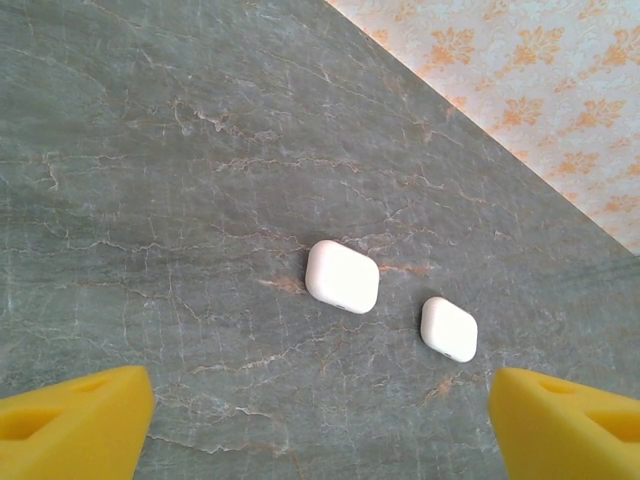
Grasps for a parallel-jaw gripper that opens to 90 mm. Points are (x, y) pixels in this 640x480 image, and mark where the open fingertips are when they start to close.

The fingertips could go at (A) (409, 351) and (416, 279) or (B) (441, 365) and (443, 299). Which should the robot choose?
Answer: B

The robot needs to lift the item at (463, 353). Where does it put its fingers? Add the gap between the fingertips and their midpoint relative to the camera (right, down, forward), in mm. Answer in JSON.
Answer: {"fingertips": [[438, 376], [447, 292]], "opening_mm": 79, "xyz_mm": [111, 79, 341]}

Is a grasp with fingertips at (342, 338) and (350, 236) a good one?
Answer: Yes

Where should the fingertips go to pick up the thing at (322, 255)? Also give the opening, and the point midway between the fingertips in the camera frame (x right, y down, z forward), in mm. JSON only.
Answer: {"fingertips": [[331, 322], [340, 241]], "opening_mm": 64, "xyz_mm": [15, 29, 291]}

